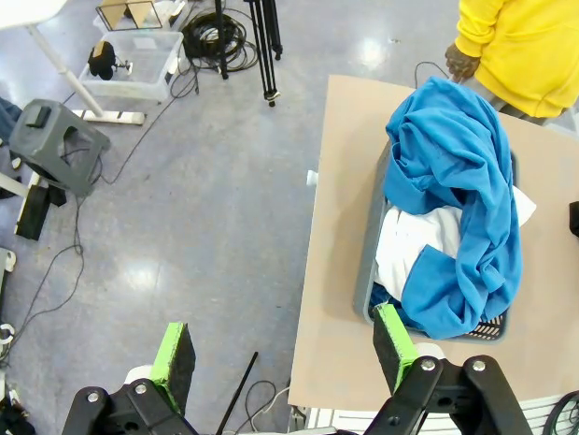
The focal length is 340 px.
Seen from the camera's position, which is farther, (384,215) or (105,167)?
(105,167)

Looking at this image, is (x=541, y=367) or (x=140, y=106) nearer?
(x=541, y=367)

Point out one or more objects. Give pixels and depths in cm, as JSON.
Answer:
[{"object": "blue tops", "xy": [491, 213], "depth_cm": 32.4}]

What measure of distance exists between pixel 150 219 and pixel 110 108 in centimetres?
70.2

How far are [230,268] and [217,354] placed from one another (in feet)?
1.196

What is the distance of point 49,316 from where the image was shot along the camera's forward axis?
1.313 m

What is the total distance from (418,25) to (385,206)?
187.4 centimetres

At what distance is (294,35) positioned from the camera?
5.550 feet

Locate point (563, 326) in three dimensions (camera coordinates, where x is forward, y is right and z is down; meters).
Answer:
(0.505, 0.567, 0.223)

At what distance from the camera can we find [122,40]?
155.6 centimetres

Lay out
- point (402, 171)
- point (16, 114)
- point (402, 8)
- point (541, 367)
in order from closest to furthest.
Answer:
point (402, 171), point (541, 367), point (16, 114), point (402, 8)

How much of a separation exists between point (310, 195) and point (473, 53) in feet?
2.969

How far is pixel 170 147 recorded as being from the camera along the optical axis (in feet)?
4.991

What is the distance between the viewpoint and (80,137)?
1532 millimetres

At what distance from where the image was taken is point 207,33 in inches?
66.82

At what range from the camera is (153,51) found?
1642 mm

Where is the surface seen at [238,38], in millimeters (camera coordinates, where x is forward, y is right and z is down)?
(1673, -280, -983)

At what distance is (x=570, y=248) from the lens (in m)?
0.544
